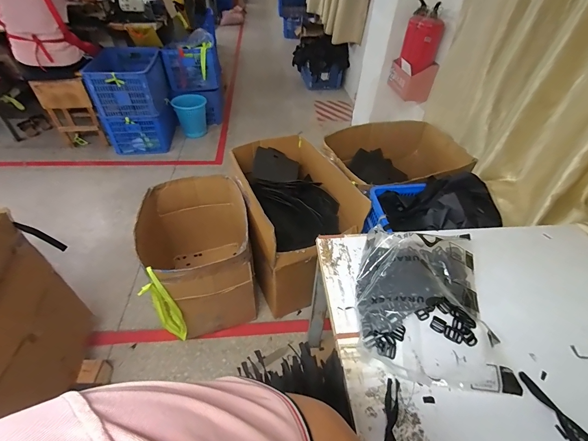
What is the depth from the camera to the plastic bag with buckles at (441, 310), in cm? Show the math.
Edges: (429, 234), (429, 384)
Actual span across the view ≈ 31.1 cm
Span in pixels = 384 - 234 = 150 px
Focal length ≈ 290 px
Distance from the camera = focal length × actual span / span in pixels = 290 × 31.1 / 150 = 60.1 cm
